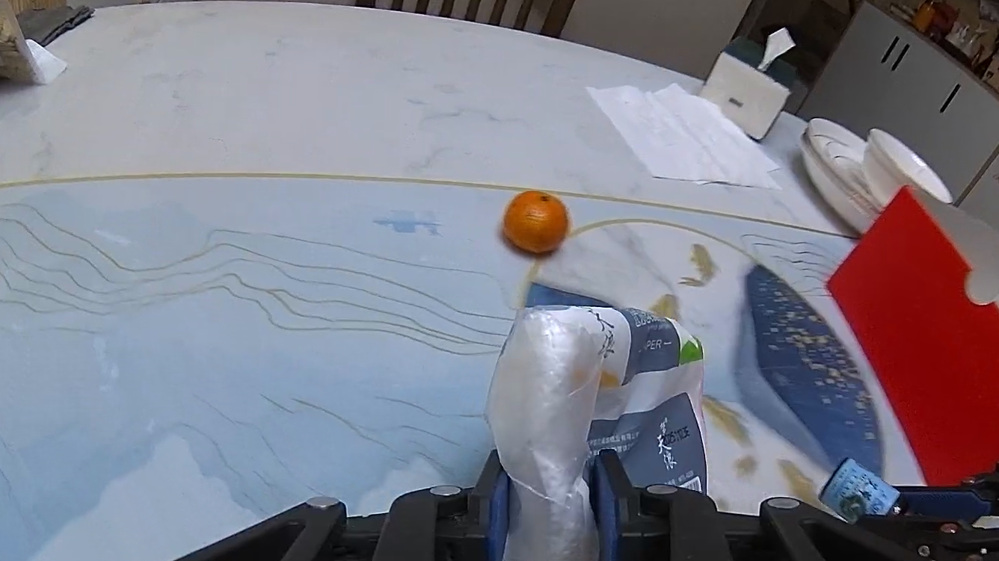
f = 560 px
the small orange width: 3.5 cm
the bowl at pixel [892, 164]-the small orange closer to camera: the small orange
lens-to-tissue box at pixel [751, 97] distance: 53.9 cm
